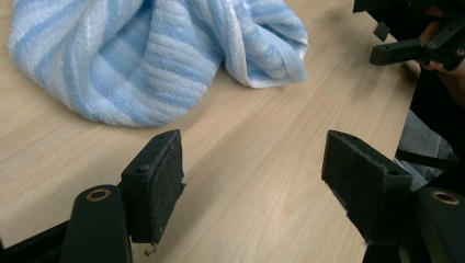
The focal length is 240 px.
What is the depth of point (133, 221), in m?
0.07
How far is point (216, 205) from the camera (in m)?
0.15
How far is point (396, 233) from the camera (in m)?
0.07
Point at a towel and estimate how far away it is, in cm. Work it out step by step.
Position in the image: (143, 49)
Edges: (16, 63), (303, 63)
Size in pixels = 303 - 16 = 287 px
Real size ≈ 18.8 cm
Depth = focal length * real size / size in pixels = 240 * 18.8 / 287 = 15.7 cm
